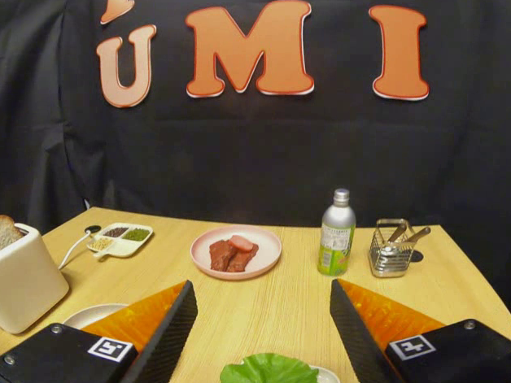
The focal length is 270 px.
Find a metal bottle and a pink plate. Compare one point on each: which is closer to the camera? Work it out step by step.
Metal bottle: pixel (336, 234), depth ~ 44.8 cm
Pink plate: pixel (267, 251), depth ~ 57.6 cm
Compare the depths: 44.8 < 57.6
Answer: metal bottle
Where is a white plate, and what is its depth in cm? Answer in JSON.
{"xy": [89, 315], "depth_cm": 31.4}
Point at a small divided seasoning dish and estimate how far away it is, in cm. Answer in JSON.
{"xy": [120, 238], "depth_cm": 61.3}
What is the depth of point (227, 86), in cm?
73.2
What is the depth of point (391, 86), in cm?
62.2
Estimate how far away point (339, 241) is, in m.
0.451
